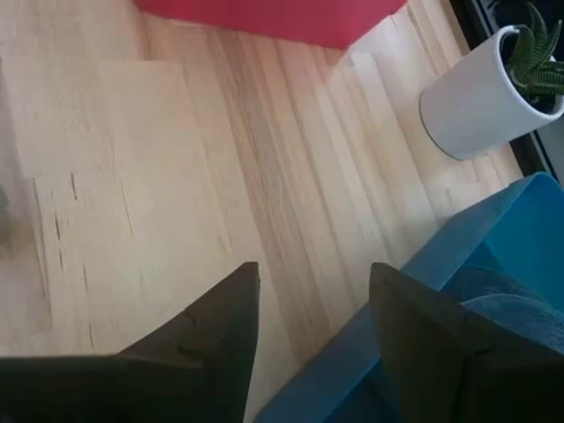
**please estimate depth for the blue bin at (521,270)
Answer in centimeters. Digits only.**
29.2

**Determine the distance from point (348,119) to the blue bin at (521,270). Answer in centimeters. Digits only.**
17.7

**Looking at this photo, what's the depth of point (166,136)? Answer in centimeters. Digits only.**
22.0

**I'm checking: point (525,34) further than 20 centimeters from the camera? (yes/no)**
Yes.

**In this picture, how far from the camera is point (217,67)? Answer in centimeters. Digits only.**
24.8

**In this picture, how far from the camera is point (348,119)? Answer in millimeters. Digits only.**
283

